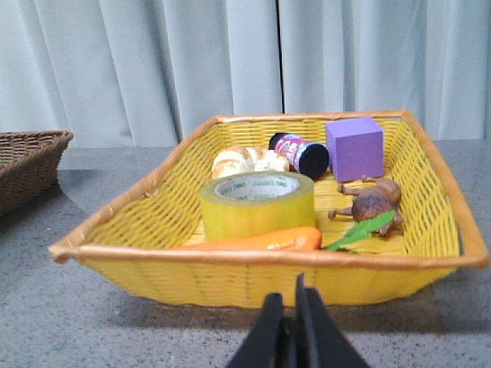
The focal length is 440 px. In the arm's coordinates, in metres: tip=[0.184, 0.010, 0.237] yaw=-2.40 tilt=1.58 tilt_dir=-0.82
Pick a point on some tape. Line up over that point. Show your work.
Tape: at (246, 205)
Going straight down, the gripper lands: below the picture
Gap right in the picture ≈ -0.043 m
Gap up in the picture ≈ 0.254 m
Picture right, in the arm's axes = (cos(yaw), sin(yaw)) = (cos(-2.40), sin(-2.40)) = (-0.737, -0.675)
Picture up, in the arm's axes = (-sin(yaw), cos(yaw)) = (0.675, -0.737)
Move = gap right · picture right + gap up · picture up = -0.043 · (-0.737, -0.675) + 0.254 · (0.675, -0.737) = (0.203, -0.158) m
Goal = tip + move = (0.184, 0.010) + (0.203, -0.158) = (0.387, -0.148) m
Distance to move = √(0.203² + (-0.158)²) = 0.257 m
Already lined up (within 0.02 m)? 0.257 ≥ 0.02, so no
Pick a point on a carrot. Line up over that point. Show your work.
Carrot: at (300, 237)
Going straight down, the gripper lands: below the picture
Gap right in the picture ≈ 0.001 m
Gap up in the picture ≈ 0.212 m
Picture right, in the arm's axes = (cos(yaw), sin(yaw)) = (cos(-2.40), sin(-2.40)) = (-0.737, -0.675)
Picture up, in the arm's axes = (-sin(yaw), cos(yaw)) = (0.675, -0.737)
Move = gap right · picture right + gap up · picture up = 0.001 · (-0.737, -0.675) + 0.212 · (0.675, -0.737) = (0.142, -0.157) m
Goal = tip + move = (0.184, 0.010) + (0.142, -0.157) = (0.326, -0.147) m
Distance to move = √(0.142² + (-0.157)²) = 0.212 m
Already lined up (within 0.02 m)? 0.212 ≥ 0.02, so no
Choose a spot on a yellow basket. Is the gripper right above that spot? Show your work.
Yellow basket: at (110, 232)
Going straight down, the gripper lands: below the picture
Gap right in the picture ≈ -0.148 m
Gap up in the picture ≈ 0.221 m
Picture right, in the arm's axes = (cos(yaw), sin(yaw)) = (cos(-2.40), sin(-2.40)) = (-0.737, -0.675)
Picture up, in the arm's axes = (-sin(yaw), cos(yaw)) = (0.675, -0.737)
Move = gap right · picture right + gap up · picture up = -0.148 · (-0.737, -0.675) + 0.221 · (0.675, -0.737) = (0.258, -0.063) m
Goal = tip + move = (0.184, 0.010) + (0.258, -0.063) = (0.442, -0.053) m
Distance to move = √(0.258² + (-0.063)²) = 0.266 m
Lined up (within 0.02 m)? 0.266 ≥ 0.02, so no
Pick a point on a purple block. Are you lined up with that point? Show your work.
Purple block: at (354, 144)
Going straight down, the gripper lands: below the picture
Gap right in the picture ≈ 0.071 m
Gap up in the picture ≈ 0.424 m
Picture right, in the arm's axes = (cos(yaw), sin(yaw)) = (cos(-2.40), sin(-2.40)) = (-0.737, -0.675)
Picture up, in the arm's axes = (-sin(yaw), cos(yaw)) = (0.675, -0.737)
Move = gap right · picture right + gap up · picture up = 0.071 · (-0.737, -0.675) + 0.424 · (0.675, -0.737) = (0.234, -0.360) m
Goal = tip + move = (0.184, 0.010) + (0.234, -0.360) = (0.418, -0.350) m
Distance to move = √(0.234² + (-0.360)²) = 0.429 m
Lined up (within 0.02 m)? 0.429 ≥ 0.02, so no
